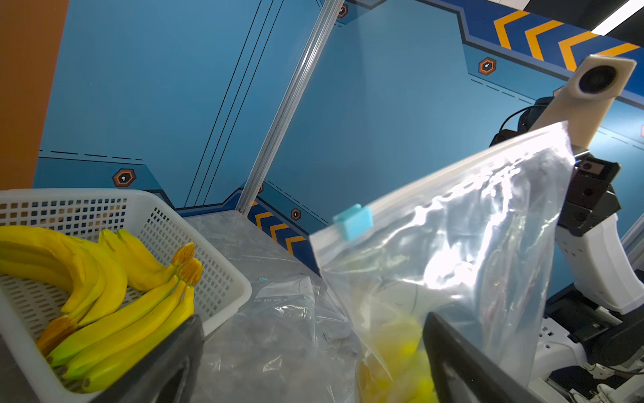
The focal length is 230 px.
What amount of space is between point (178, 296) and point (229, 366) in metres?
0.143

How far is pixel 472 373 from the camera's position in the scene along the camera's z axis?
2.71 inches

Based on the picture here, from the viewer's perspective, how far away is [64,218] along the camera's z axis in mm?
387

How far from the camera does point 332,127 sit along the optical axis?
2.690 ft

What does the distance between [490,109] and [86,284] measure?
3.120 feet

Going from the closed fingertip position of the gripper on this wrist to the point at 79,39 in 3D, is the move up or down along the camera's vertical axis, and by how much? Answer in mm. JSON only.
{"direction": "up", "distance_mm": 285}

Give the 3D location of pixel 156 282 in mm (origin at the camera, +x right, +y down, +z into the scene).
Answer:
(-282, 141, 401)

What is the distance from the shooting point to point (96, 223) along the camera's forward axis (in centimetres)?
43.6

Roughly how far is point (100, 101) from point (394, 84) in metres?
0.751

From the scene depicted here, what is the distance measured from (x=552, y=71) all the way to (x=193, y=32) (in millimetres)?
893

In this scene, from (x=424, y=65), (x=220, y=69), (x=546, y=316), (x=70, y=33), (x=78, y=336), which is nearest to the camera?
(x=78, y=336)

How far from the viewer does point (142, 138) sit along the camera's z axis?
50.9 centimetres

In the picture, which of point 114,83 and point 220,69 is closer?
point 114,83

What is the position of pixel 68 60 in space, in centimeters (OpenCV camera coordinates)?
(-39.1, -20.4, 35.7)

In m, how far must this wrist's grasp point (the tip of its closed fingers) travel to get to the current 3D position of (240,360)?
0.403

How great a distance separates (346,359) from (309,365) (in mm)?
109

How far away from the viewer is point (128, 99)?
45.0cm

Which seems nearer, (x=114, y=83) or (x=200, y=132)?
(x=114, y=83)

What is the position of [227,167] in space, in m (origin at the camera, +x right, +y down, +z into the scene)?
(-0.304, -0.100, 0.785)

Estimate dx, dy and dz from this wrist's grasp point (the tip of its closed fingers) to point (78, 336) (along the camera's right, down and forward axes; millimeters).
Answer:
(-290, 108, 180)

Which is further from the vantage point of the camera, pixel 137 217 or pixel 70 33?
pixel 137 217

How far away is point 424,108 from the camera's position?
70.7cm

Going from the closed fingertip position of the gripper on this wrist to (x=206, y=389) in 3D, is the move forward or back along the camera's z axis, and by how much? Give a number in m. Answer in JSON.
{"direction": "forward", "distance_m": 0.246}

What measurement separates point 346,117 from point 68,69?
0.675m

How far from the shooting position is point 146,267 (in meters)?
0.425

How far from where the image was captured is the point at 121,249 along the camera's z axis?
1.374ft

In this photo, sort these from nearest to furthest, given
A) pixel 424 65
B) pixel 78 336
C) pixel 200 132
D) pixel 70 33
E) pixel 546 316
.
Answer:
1. pixel 78 336
2. pixel 70 33
3. pixel 546 316
4. pixel 200 132
5. pixel 424 65
